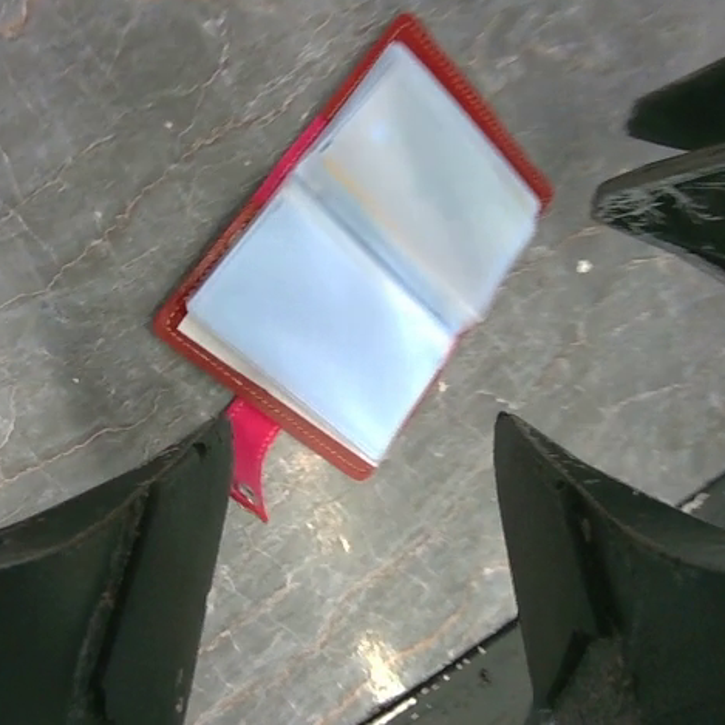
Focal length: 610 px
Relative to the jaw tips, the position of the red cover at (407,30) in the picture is higher.
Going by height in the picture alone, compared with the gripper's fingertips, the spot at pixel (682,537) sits lower.
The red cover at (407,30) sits 23.9 centimetres from the camera.
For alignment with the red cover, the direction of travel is right.
